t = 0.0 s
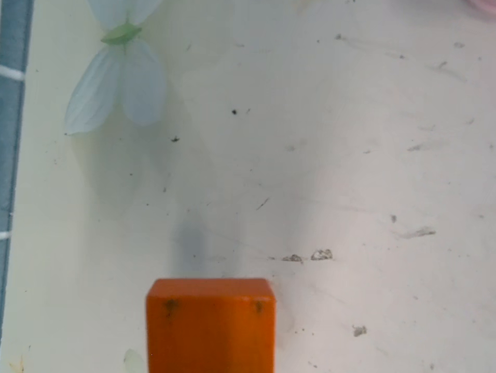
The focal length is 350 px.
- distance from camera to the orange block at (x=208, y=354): 7 centimeters
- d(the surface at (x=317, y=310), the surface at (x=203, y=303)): 9 centimeters
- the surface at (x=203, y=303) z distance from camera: 7 centimeters
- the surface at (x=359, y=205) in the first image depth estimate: 14 centimeters
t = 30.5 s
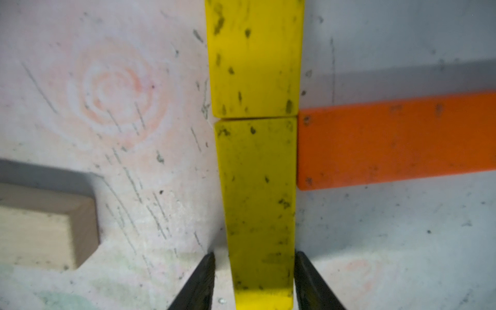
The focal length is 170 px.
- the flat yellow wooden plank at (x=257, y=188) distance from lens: 7 centimeters
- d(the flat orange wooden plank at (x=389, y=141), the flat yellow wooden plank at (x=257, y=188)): 5 centimeters
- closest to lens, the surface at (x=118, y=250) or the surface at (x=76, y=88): the surface at (x=76, y=88)
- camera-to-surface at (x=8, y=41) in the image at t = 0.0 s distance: 25 centimeters
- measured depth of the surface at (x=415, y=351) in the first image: 13 centimeters
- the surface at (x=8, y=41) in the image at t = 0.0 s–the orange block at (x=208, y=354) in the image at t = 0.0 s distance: 28 centimeters
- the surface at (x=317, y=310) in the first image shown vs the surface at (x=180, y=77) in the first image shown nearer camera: the surface at (x=317, y=310) in the first image shown
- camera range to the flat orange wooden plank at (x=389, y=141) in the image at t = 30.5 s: 6 centimeters
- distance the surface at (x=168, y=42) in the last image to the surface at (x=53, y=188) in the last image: 8 centimeters
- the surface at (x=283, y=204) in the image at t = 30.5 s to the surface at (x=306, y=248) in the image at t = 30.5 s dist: 4 centimeters
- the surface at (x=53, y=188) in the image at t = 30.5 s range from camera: 8 centimeters
